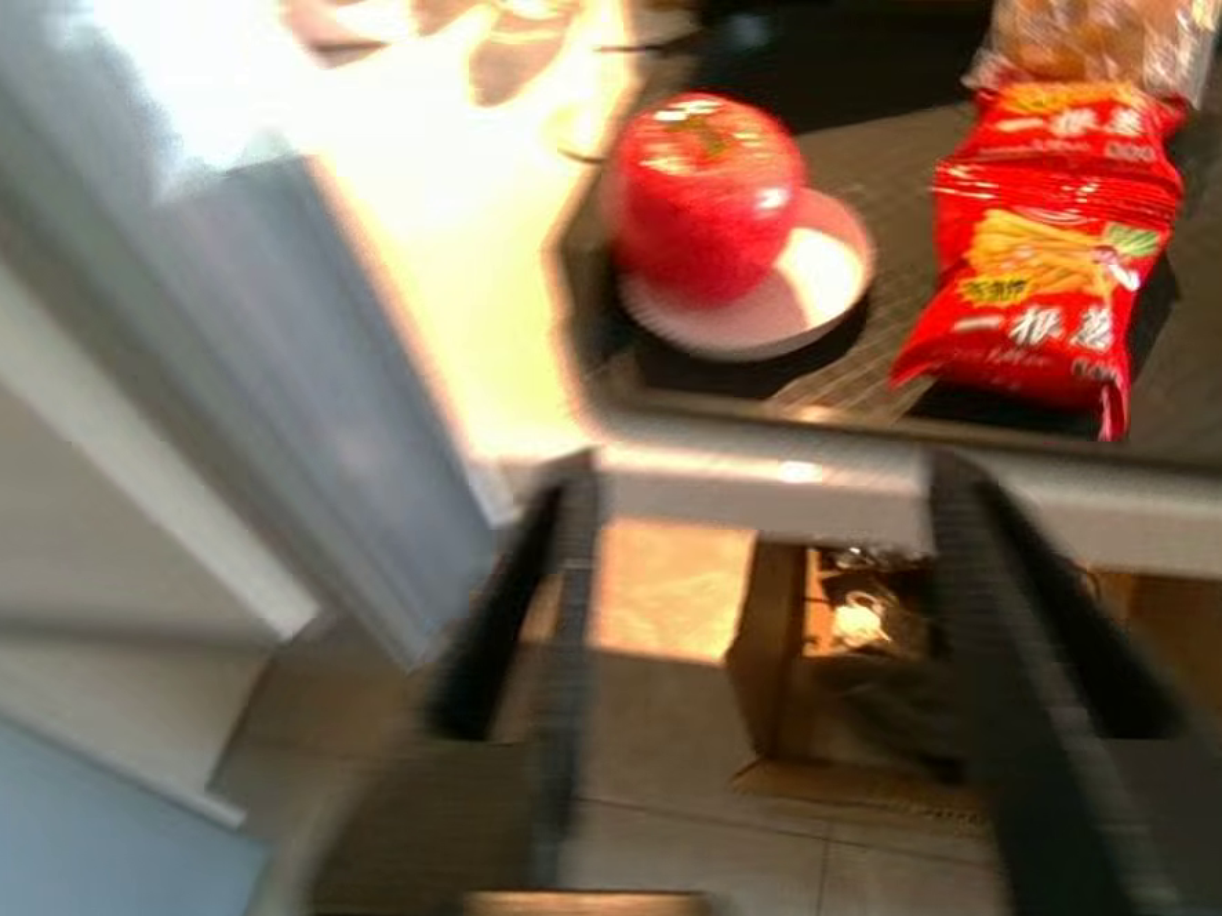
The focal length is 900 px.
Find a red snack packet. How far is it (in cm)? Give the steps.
Pixel: (1059, 181)
Endpoints: (937, 220), (1149, 270)
Size in pixels = √((1149 - 937)² + (270 - 220)²) = 218 px
Actual size ≈ 8.5 cm
Distance = focal length · actual size / size in pixels = 900 · 8.5 / 218 = 35.1 cm
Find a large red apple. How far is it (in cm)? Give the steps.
Pixel: (710, 170)
Endpoints: (677, 300), (725, 98)
Size in pixels = √((725 - 677)² + (300 - 98)²) = 208 px
Actual size ≈ 8.6 cm
Distance = focal length · actual size / size in pixels = 900 · 8.6 / 208 = 37.2 cm
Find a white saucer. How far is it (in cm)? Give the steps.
Pixel: (778, 319)
Endpoints: (659, 336), (868, 238)
Size in pixels = √((868 - 659)² + (336 - 238)²) = 231 px
Actual size ≈ 10.3 cm
Distance = focal length · actual size / size in pixels = 900 · 10.3 / 231 = 40.1 cm
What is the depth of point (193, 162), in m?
0.22
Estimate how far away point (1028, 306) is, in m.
0.33
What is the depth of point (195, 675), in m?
1.09
